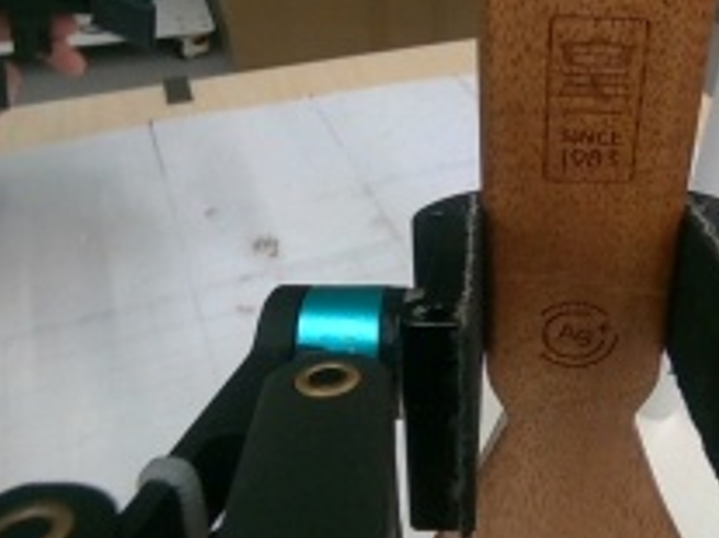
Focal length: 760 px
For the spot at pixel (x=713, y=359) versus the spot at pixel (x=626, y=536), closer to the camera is the spot at pixel (x=713, y=359).
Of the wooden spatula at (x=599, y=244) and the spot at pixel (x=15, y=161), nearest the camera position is the wooden spatula at (x=599, y=244).
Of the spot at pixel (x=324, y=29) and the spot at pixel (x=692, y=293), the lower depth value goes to the spot at pixel (x=692, y=293).
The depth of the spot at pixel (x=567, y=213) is 8 centimetres.
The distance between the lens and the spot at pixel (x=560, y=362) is 9 centimetres.
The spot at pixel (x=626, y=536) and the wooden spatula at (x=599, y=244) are 4 centimetres apart.
